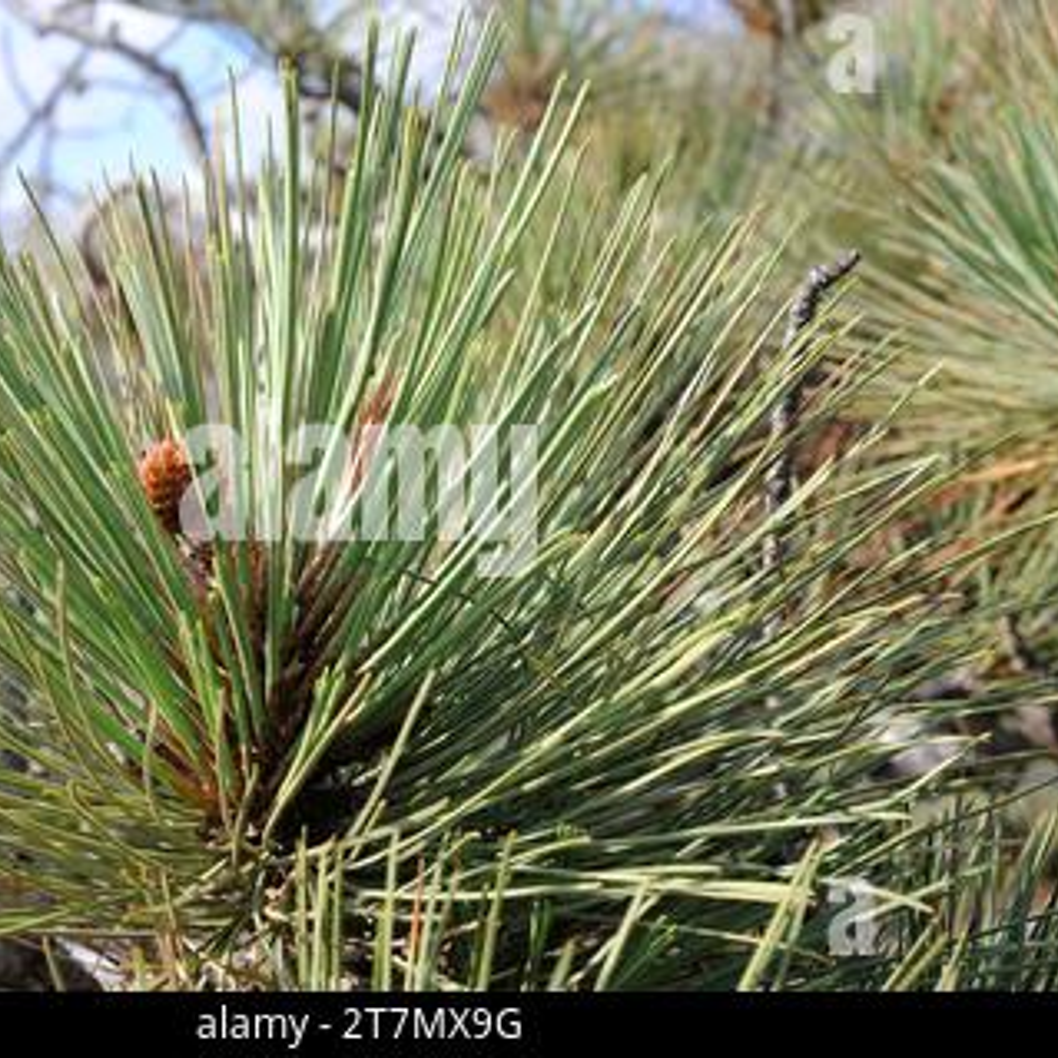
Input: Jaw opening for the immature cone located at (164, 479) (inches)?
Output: 0.6 inches
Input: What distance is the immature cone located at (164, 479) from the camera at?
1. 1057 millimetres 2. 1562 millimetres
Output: 1
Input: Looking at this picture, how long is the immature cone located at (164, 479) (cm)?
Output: 2.9 centimetres
